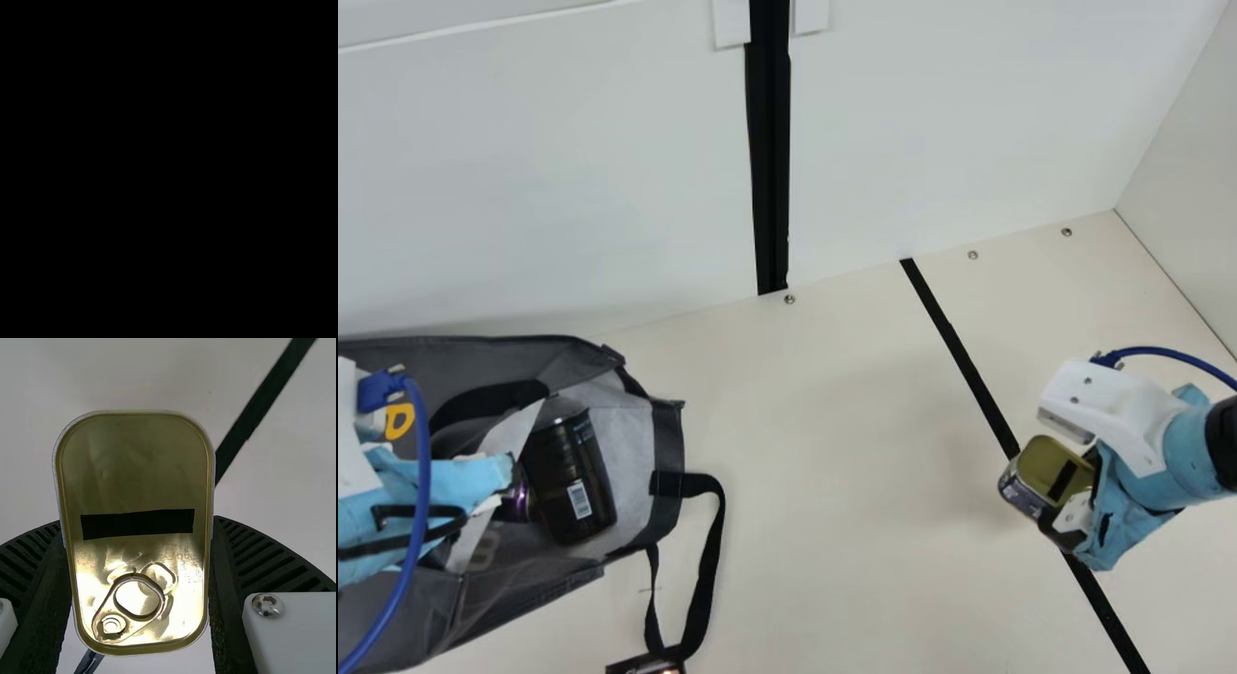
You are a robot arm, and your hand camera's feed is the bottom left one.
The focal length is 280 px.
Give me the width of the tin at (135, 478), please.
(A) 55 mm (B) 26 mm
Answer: (A)
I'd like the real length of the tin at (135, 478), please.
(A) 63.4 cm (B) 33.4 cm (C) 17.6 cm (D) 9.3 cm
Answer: (D)
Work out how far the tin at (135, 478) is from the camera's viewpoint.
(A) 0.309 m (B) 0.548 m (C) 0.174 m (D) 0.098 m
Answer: (D)
